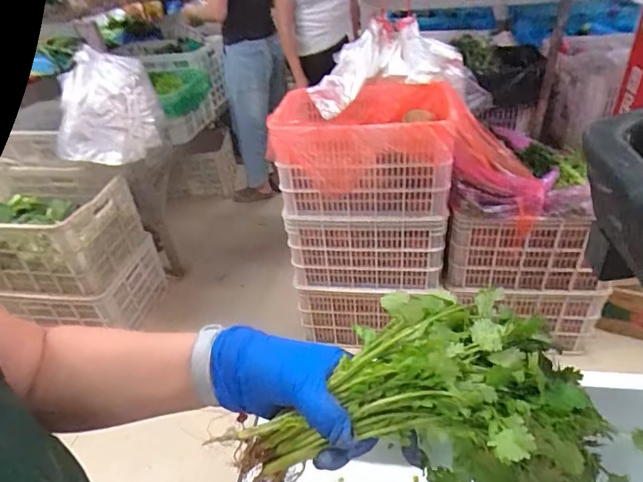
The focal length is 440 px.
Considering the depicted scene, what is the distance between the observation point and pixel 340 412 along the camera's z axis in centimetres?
28.8

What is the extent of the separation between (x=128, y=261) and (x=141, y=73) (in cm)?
70.6

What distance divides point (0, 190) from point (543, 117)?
2.069 metres

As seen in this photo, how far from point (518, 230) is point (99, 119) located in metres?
1.390

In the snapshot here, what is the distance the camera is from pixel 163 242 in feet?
6.774

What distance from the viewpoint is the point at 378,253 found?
139.4 centimetres

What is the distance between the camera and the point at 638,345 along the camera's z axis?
1475 millimetres

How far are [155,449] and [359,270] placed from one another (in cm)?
83.3

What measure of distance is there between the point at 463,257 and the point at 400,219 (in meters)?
0.257

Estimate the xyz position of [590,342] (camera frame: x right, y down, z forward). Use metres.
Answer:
(0.937, 0.356, 1.519)

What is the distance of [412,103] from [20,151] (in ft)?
4.921

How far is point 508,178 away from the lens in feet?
4.017

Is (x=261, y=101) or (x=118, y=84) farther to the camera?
(x=261, y=101)

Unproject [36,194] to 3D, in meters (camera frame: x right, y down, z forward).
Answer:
(-1.111, -0.182, 1.696)

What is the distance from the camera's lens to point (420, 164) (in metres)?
1.188

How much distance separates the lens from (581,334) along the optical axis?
1.502m

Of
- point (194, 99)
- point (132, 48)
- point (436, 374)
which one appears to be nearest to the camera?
point (436, 374)

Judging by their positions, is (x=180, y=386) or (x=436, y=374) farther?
(x=180, y=386)

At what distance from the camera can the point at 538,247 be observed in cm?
131.7

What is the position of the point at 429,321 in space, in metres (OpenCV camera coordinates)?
(0.081, 0.060, 0.325)

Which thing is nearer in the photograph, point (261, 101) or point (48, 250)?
point (48, 250)

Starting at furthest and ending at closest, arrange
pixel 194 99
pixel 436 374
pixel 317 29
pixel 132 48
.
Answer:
pixel 132 48
pixel 194 99
pixel 317 29
pixel 436 374

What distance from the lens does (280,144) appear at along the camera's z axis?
1.181 metres
